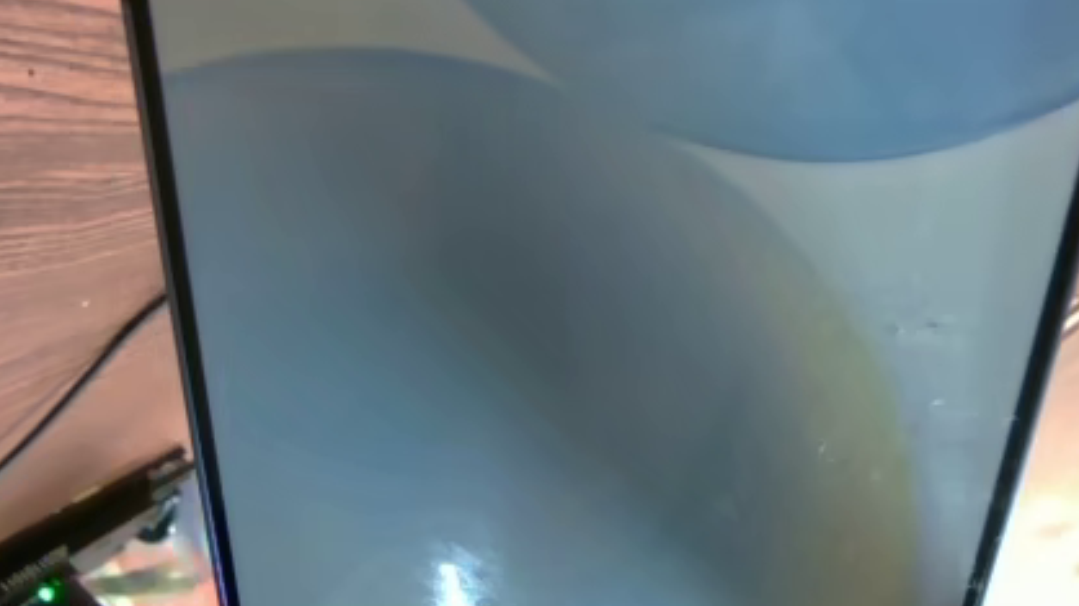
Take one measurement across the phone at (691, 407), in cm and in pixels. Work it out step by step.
True span ≈ 7.2 cm
Edges: (189, 407), (1036, 407)
Span in pixels = 1036 - 189 = 847 px
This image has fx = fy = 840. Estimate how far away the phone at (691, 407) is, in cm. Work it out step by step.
Depth = focal length × true span / span in pixels = 840 × 7.2 / 847 = 7.1 cm
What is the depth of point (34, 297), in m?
0.281
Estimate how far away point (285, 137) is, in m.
0.063
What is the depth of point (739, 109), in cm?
6.4
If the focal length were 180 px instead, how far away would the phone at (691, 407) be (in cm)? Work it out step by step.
Depth = focal length × true span / span in pixels = 180 × 7.2 / 847 = 1.5 cm
